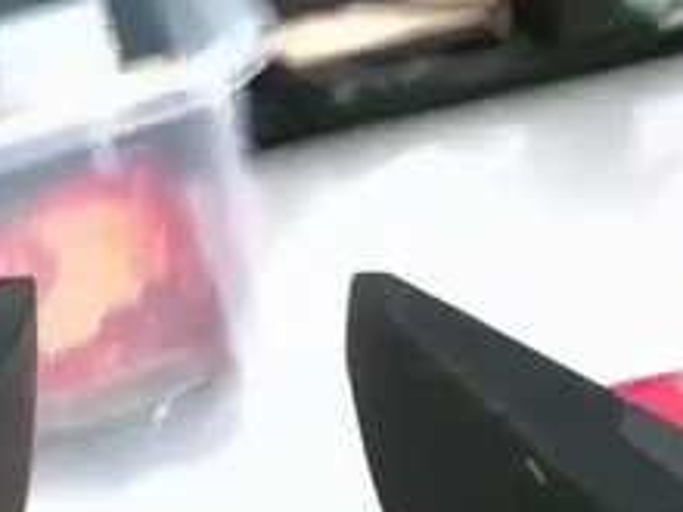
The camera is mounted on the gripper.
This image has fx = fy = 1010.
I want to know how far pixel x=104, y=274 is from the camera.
It's about 28.0 cm away.
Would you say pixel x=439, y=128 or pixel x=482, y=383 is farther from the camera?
Pixel x=439, y=128 is more distant.
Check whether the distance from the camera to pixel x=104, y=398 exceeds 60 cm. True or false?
False
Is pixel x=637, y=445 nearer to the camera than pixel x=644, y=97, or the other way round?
Pixel x=637, y=445 is in front.
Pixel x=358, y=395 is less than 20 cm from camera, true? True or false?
True
